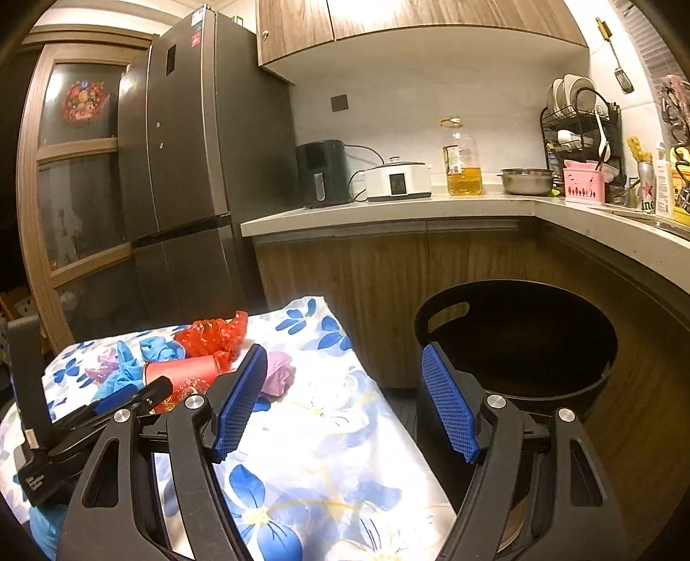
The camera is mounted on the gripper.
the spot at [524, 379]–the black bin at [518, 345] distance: 0.051 m.
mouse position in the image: No mouse visible.
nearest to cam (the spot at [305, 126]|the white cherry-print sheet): White cherry-print sheet not found.
